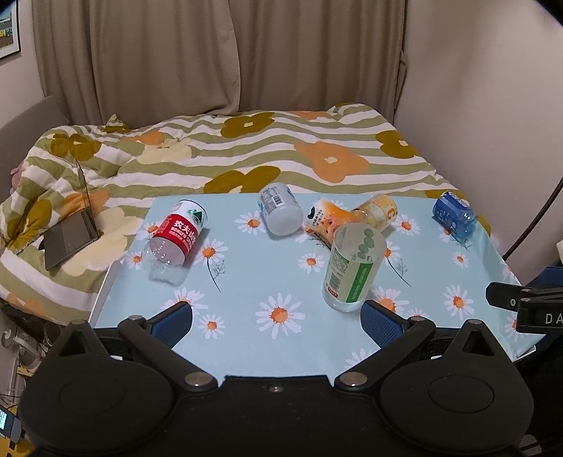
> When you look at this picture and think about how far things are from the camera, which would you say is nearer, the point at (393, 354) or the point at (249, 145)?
the point at (393, 354)
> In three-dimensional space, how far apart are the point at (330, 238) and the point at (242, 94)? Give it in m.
1.279 meters
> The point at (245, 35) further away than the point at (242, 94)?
no
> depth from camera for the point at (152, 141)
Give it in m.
1.045 meters
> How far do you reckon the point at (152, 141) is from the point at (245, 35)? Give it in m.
0.755 meters
